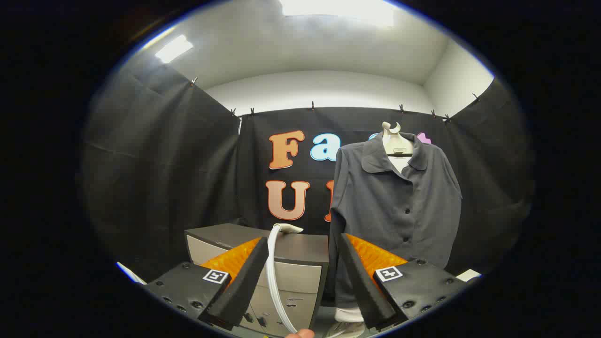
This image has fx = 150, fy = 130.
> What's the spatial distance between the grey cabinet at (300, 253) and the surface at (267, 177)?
That's roughly 0.87 m.
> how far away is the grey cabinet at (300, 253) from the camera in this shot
Estimated at 0.44 m.
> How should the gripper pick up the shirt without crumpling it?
Lift it by the hanger's hook.
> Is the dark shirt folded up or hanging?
The dark shirt is hanging from a hanger.
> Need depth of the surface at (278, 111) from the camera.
1.38 m or so.
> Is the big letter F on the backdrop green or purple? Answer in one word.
Orange
